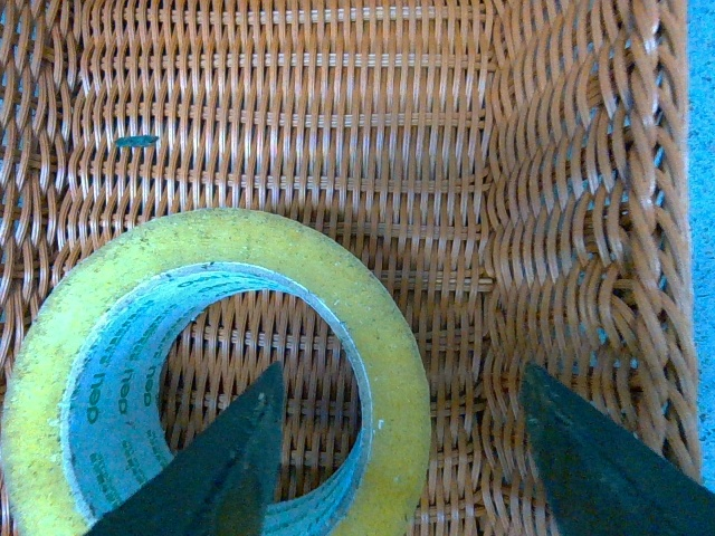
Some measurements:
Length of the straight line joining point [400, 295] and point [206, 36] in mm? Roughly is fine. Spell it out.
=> one hundred thirty-two millimetres
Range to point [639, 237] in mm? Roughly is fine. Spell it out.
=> one hundred thirteen millimetres
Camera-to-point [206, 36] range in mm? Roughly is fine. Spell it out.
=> one hundred eighty-one millimetres
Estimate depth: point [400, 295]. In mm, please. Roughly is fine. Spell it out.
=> one hundred sixty-five millimetres
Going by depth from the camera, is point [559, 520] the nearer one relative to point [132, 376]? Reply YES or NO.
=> YES
